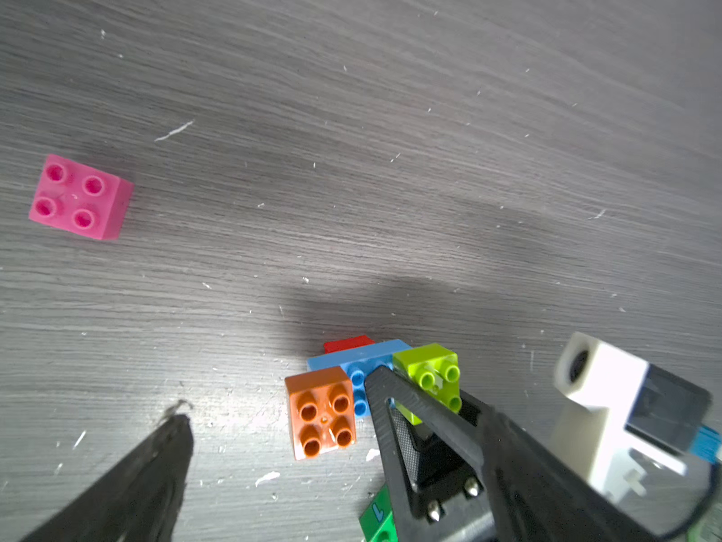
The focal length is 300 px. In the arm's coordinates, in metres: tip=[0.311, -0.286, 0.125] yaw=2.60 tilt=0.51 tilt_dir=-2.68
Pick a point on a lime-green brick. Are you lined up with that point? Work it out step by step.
Lime-green brick: pixel (428, 364)
Going straight down, the gripper lands at: (284, 335)
Offset right in the image ≈ 0.071 m
Offset up in the image ≈ -0.005 m
Image right, in the arm's axes = (cos(yaw), sin(yaw)) = (cos(2.60), sin(2.60)) = (-0.857, 0.516)
Image up, in the arm's axes = (-sin(yaw), cos(yaw)) = (-0.516, -0.857)
Move = offset right × image right + offset up × image up = 0.071 × (-0.857, 0.516) + (-0.005) × (-0.516, -0.857) = (-0.058, 0.041) m
Goal = tip + move = (0.311, -0.286) + (-0.058, 0.041) = (0.253, -0.245) m
Length of the move = √((-0.058)² + 0.041²) = 0.071 m
Lined up (within 0.02 m)? 0.071 ≥ 0.02, so no
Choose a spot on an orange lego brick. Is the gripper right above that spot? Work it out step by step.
Orange lego brick: pixel (319, 390)
Going straight down, the gripper lands at: (284, 335)
Offset right in the image ≈ 0.012 m
Offset up in the image ≈ -0.014 m
Image right, in the arm's axes = (cos(yaw), sin(yaw)) = (cos(2.60), sin(2.60)) = (-0.857, 0.516)
Image up, in the arm's axes = (-sin(yaw), cos(yaw)) = (-0.516, -0.857)
Move = offset right × image right + offset up × image up = 0.012 × (-0.857, 0.516) + (-0.014) × (-0.516, -0.857) = (-0.003, 0.018) m
Goal = tip + move = (0.311, -0.286) + (-0.003, 0.018) = (0.308, -0.268) m
Length of the move = √((-0.003)² + 0.018²) = 0.018 m
Lined up (within 0.02 m)? 0.018 < 0.02, so yes
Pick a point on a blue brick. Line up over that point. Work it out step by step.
Blue brick: pixel (361, 360)
Going straight down, the gripper lands at: (284, 335)
Offset right in the image ≈ 0.040 m
Offset up in the image ≈ -0.007 m
Image right, in the arm's axes = (cos(yaw), sin(yaw)) = (cos(2.60), sin(2.60)) = (-0.857, 0.516)
Image up, in the arm's axes = (-sin(yaw), cos(yaw)) = (-0.516, -0.857)
Move = offset right × image right + offset up × image up = 0.040 × (-0.857, 0.516) + (-0.007) × (-0.516, -0.857) = (-0.031, 0.027) m
Goal = tip + move = (0.311, -0.286) + (-0.031, 0.027) = (0.280, -0.259) m
Length of the move = √((-0.031)² + 0.027²) = 0.041 m
Already lined up (within 0.02 m)? 0.041 ≥ 0.02, so no
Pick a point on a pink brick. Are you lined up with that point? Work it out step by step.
Pink brick: pixel (81, 196)
Going straight down, the gripper lands at: (284, 335)
Offset right in the image ≈ -0.102 m
Offset up in the image ≈ 0.079 m
Image right, in the arm's axes = (cos(yaw), sin(yaw)) = (cos(2.60), sin(2.60)) = (-0.857, 0.516)
Image up, in the arm's axes = (-sin(yaw), cos(yaw)) = (-0.516, -0.857)
Move = offset right × image right + offset up × image up = -0.102 × (-0.857, 0.516) + 0.079 × (-0.516, -0.857) = (0.047, -0.120) m
Goal = tip + move = (0.311, -0.286) + (0.047, -0.120) = (0.358, -0.406) m
Length of the move = √(0.047² + (-0.120)²) = 0.129 m
Lined up (within 0.02 m)? 0.129 ≥ 0.02, so no
